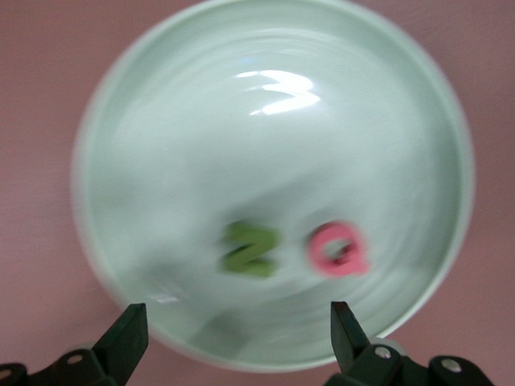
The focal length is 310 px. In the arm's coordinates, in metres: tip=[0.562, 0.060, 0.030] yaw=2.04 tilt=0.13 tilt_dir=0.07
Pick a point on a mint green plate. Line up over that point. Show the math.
Mint green plate: at (286, 116)
Spot straight below the gripper: (243, 281)
Gap right in the picture ≈ 0.025 m
Gap up in the picture ≈ 0.098 m
Picture right, in the arm's axes = (cos(yaw), sin(yaw)) = (cos(2.04), sin(2.04)) = (-0.452, 0.892)
Picture up, in the arm's axes = (-sin(yaw), cos(yaw)) = (-0.892, -0.452)
Move = gap right · picture right + gap up · picture up = 0.025 · (-0.452, 0.892) + 0.098 · (-0.892, -0.452) = (-0.099, -0.022) m
Target = tip + move = (0.562, 0.060) + (-0.099, -0.022) = (0.463, 0.038) m
Distance to move = √((-0.099)² + (-0.022)²) = 0.101 m
Lined up before moving (within 0.02 m)? 0.101 ≥ 0.02, so no
